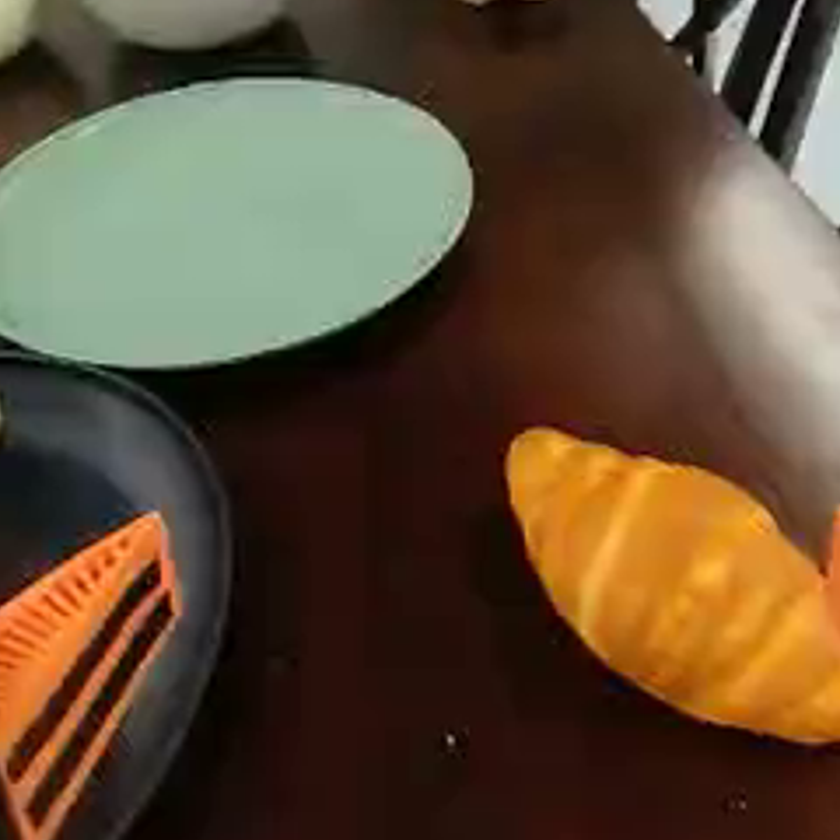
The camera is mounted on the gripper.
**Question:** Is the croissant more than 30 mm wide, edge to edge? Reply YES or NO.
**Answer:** YES.

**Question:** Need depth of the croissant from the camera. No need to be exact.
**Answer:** 244 mm.

